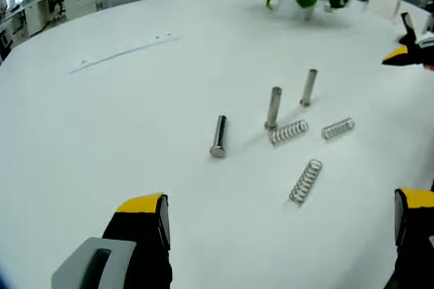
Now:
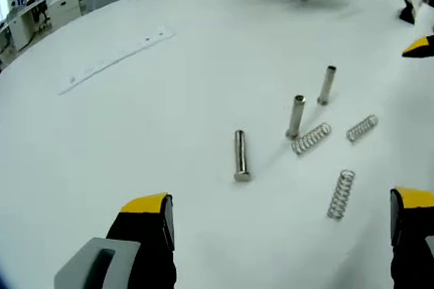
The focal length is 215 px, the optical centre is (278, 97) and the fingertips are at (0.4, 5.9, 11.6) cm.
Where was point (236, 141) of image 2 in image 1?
[218, 123]
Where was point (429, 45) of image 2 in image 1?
[408, 53]
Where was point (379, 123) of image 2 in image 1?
[355, 126]
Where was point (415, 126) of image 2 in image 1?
[393, 133]
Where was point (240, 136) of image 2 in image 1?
[222, 120]
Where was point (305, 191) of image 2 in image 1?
[274, 176]
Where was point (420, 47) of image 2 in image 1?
[399, 55]
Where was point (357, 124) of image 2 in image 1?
[334, 124]
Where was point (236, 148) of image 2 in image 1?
[217, 130]
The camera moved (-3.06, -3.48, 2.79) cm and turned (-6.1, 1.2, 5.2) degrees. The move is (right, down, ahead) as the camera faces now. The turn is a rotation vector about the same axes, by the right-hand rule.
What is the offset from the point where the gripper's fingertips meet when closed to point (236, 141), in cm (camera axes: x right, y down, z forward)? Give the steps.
In image 1: (218, 123)
Lens distortion: small
Without the rotation = (218, 123) rotated by (6.1, -1.2, -5.2) degrees = (215, 106)
Disparity in y = 106 − 141 = -35 px
Pixels from centre = 106 − 97 = 9 px
Depth = (focal length × move down − pixels from centre × move ahead) / disparity = (215 × (-3.48) − 9 × 2.79) / (-35) = (-748.2 − 25.11) / (-35) = -773.31 / (-35) = 22.1 cm
Right of the camera ≈ -4.5 cm
Down from the camera ≈ 4.7 cm
Offset = (right, down, depth) − fingertips = (-4.5, 4.7, 22.1) − (0.4, 5.9, 11.6) = (-4.9, -1.2, 10.5) cm
If I closed now, would that point be between the fingertips? no
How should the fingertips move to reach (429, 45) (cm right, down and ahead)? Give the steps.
In image 1: (408, 53)
Lens distortion: too large to triangulate
Estimated depth ≈ 23.1 cm
Right of the camera ≈ 20.3 cm
Down from the camera ≈ -6.9 cm
Offset = (right, down, depth) − fingertips = (20.3, -6.9, 23.1) − (0.4, 5.9, 11.6) = (19.9, -12.8, 11.5) cm
If I closed now, would that point be between the fingertips? no
